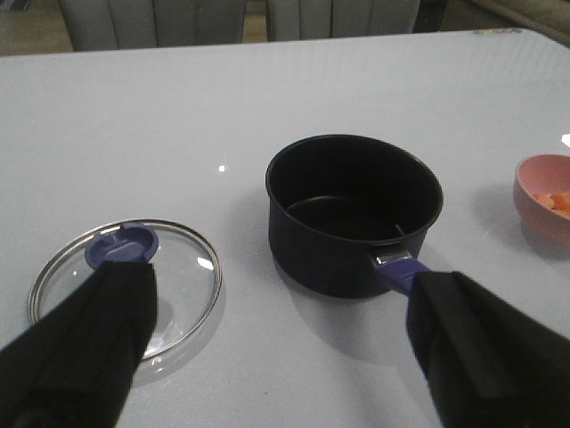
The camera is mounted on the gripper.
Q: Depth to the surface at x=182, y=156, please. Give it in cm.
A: The depth is 59.7 cm.
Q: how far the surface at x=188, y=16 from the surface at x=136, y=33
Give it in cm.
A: About 15.6 cm.
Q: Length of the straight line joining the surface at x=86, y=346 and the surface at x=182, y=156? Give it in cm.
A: roughly 53.6 cm
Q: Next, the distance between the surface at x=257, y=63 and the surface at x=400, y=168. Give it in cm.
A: Estimated: 46.6 cm.
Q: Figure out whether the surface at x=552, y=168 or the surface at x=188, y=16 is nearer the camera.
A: Going with the surface at x=552, y=168.
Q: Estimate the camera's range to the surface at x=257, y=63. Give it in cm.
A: 84.2 cm.
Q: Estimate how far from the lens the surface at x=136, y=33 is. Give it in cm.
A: The depth is 126.5 cm.
